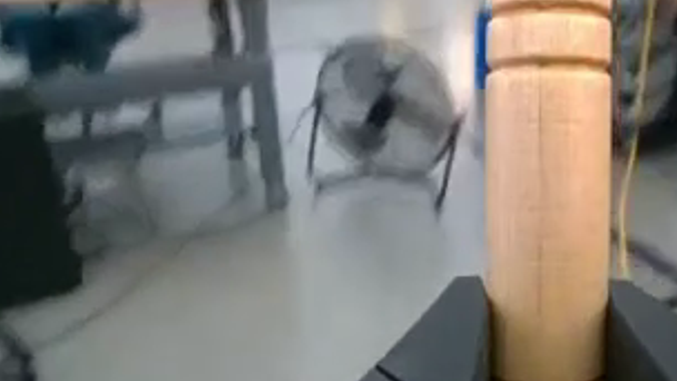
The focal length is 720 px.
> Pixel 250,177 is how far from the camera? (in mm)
3058
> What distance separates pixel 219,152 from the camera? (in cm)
332.4
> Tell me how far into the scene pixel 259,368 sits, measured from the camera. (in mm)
1924
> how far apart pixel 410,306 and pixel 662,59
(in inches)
65.3
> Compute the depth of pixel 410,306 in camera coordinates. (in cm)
213.1
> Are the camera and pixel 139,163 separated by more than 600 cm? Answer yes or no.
No.
